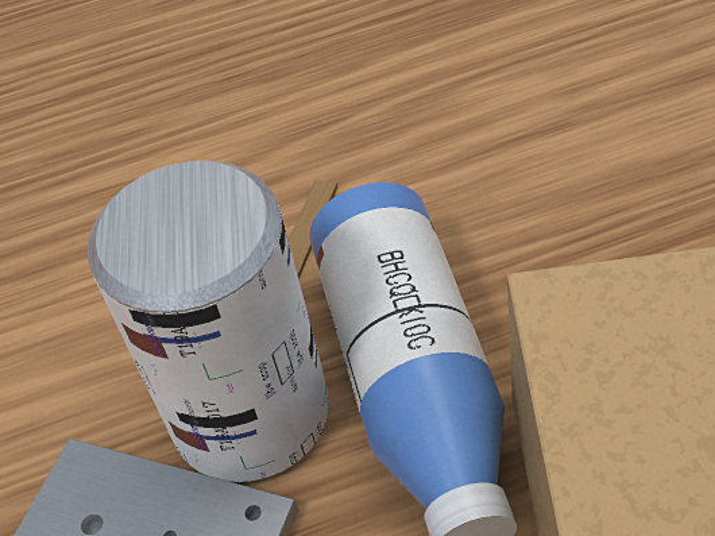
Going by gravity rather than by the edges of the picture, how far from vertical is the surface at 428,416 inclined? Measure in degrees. 64
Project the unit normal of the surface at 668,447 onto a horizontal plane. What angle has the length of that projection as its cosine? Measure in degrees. 90
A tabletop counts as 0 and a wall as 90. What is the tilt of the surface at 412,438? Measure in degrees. 40
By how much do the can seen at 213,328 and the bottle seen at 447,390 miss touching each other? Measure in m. 0.01
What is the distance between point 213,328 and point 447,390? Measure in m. 0.09
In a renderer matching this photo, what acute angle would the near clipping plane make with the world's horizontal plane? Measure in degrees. 39
